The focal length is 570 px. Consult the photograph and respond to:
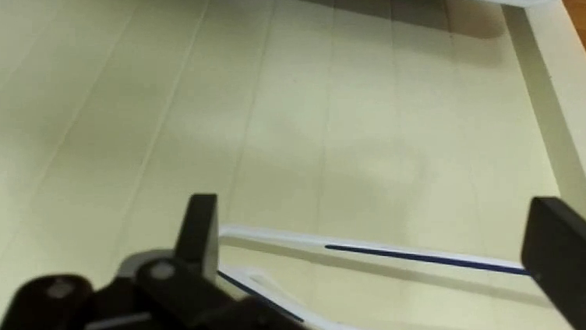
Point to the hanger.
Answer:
(419, 255)

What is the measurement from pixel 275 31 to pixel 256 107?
157mm

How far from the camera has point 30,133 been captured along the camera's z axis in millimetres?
539

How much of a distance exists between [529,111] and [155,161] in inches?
18.45

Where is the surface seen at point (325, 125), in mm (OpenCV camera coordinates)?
(35, -44, 636)

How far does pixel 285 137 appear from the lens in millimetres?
608

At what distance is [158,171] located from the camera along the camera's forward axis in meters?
0.540

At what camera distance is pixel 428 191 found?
597mm

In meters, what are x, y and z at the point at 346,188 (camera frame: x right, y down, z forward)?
(0.053, 0.023, 0.574)

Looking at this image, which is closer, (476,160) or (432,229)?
(432,229)

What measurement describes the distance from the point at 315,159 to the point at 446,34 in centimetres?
34.8

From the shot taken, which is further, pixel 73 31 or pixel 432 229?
pixel 73 31

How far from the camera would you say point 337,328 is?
46.5 centimetres

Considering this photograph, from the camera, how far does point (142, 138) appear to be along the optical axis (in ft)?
1.851

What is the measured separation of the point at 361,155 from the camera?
614 mm

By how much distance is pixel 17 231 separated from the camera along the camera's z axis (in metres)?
0.465

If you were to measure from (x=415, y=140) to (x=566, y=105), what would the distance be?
0.185m

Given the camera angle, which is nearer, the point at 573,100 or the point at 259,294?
the point at 259,294
